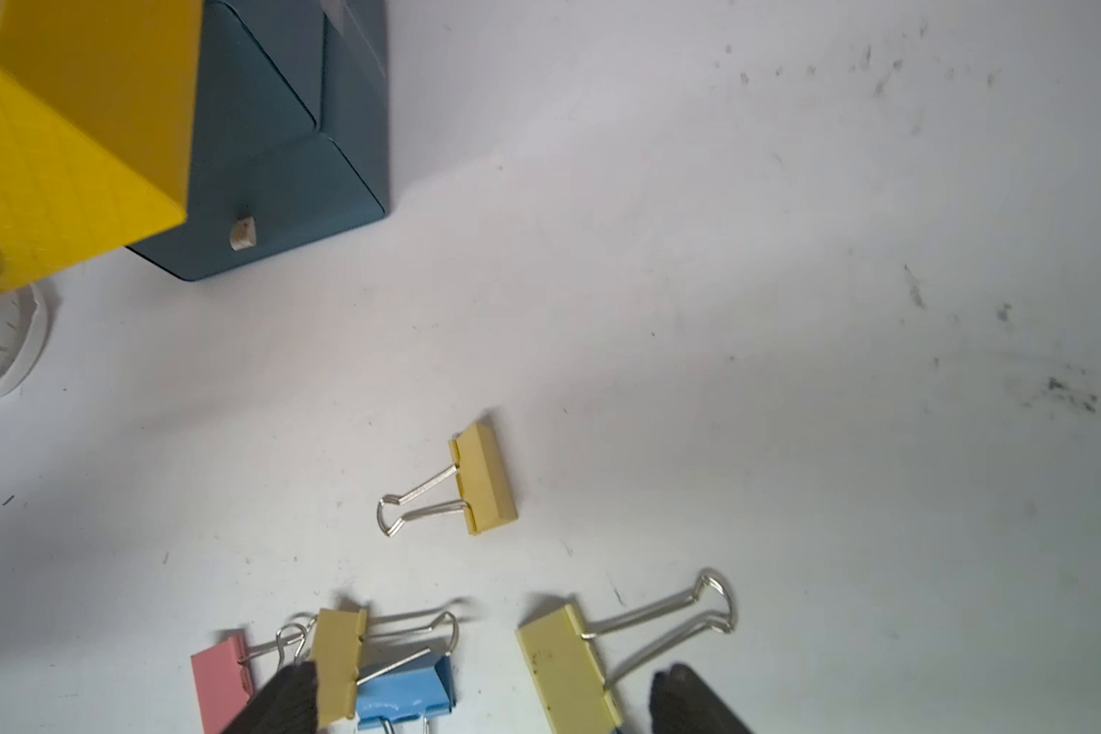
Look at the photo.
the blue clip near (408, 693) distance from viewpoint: 24.1 centimeters.
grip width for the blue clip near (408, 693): 2.7 centimeters.
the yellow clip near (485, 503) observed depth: 25.6 centimeters.
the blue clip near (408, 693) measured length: 5.0 centimeters.
